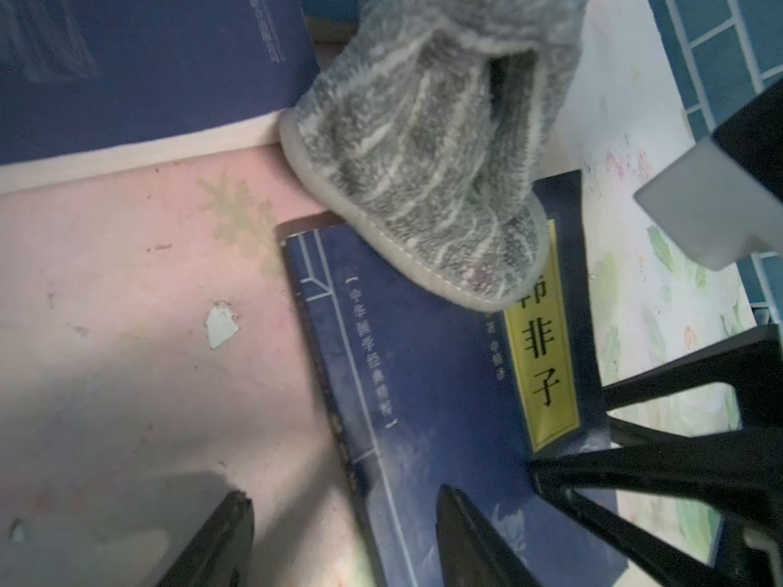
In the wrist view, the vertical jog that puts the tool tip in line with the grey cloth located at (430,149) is 8 cm up.
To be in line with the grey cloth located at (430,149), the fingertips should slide 2 cm right.
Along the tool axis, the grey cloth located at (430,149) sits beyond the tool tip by 4 cm.
